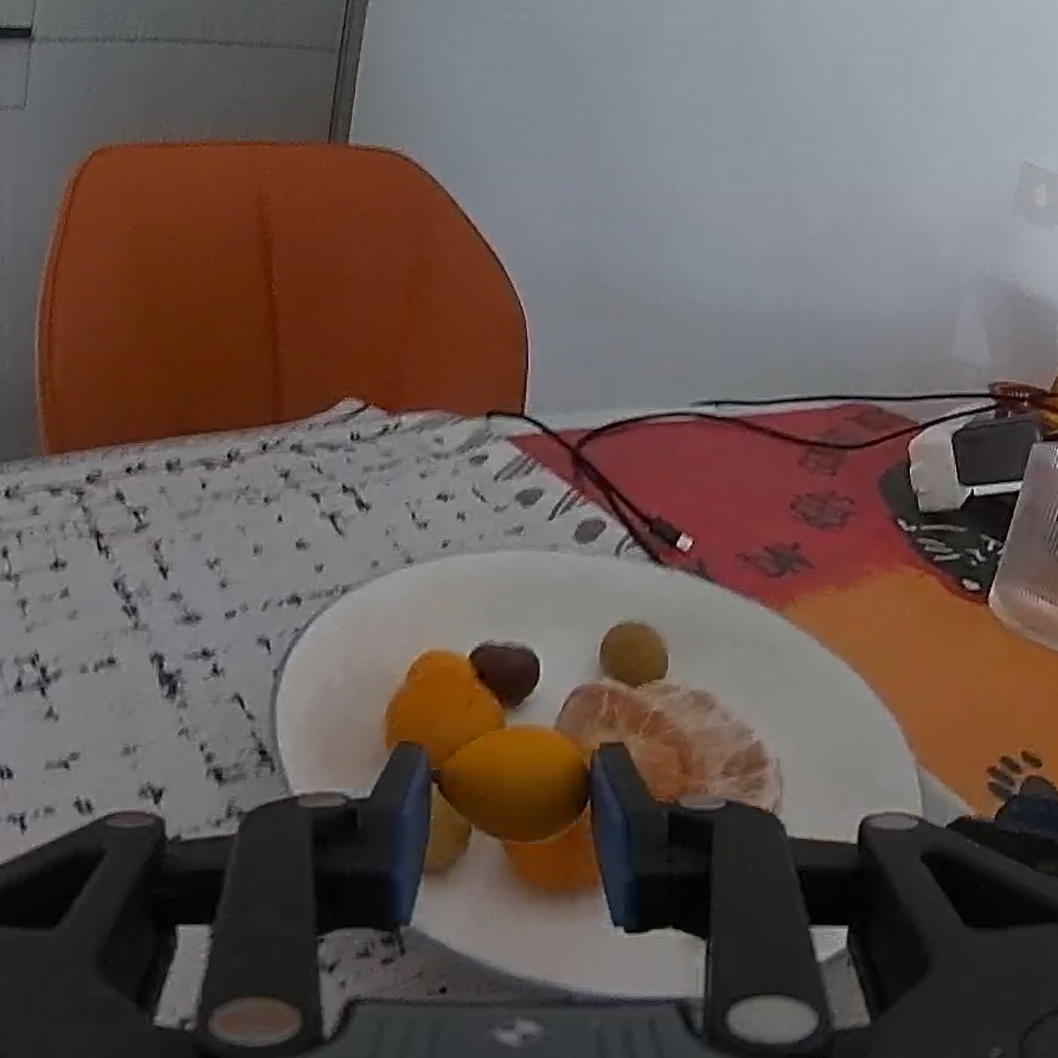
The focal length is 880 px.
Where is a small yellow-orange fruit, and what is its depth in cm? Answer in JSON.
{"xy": [513, 780], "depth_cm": 14.1}
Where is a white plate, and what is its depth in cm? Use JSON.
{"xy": [809, 688], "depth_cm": 31.5}
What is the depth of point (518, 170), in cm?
126.2
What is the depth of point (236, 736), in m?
0.287
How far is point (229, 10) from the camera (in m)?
1.370
